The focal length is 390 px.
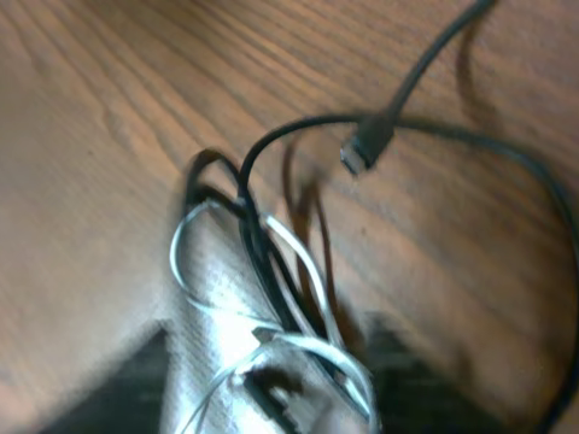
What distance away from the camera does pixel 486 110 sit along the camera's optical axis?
0.157 metres

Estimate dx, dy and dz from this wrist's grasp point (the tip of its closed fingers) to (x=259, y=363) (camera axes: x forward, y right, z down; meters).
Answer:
(0.093, -0.007, 0.036)

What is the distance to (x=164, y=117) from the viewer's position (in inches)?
8.33

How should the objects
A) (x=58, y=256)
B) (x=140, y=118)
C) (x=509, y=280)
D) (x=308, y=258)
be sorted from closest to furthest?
(x=509, y=280) → (x=308, y=258) → (x=140, y=118) → (x=58, y=256)

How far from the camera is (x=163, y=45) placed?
213 mm

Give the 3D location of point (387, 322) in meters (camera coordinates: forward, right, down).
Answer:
(0.167, 0.041, 0.044)

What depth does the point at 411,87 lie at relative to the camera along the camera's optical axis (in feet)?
0.546

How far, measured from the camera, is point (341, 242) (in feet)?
0.575

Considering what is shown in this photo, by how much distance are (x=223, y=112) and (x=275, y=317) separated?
0.105m

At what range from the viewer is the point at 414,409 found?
0.205 ft

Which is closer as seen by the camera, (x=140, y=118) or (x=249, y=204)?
(x=249, y=204)

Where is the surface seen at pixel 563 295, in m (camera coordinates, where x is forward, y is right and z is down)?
(0.146, 0.097, 0.028)

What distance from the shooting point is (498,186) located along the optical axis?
0.154 meters

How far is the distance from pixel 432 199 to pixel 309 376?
0.094m

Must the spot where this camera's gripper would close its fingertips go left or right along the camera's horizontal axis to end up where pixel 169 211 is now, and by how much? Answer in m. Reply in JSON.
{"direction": "left", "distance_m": 0.058}

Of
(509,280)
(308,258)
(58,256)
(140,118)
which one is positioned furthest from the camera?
(58,256)

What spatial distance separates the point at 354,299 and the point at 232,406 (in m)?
0.083

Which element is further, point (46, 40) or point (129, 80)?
point (46, 40)

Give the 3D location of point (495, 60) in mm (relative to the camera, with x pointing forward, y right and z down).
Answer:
(156, 79, -60)

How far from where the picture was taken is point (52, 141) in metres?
0.244

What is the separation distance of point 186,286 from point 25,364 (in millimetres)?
144

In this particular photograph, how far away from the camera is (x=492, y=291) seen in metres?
0.154

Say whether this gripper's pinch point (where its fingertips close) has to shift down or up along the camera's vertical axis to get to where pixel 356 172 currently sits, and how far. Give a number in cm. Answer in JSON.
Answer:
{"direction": "up", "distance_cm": 5.4}

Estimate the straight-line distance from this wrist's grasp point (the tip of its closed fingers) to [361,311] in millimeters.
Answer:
86

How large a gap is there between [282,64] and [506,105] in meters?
0.097

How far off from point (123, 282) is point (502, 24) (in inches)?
8.63
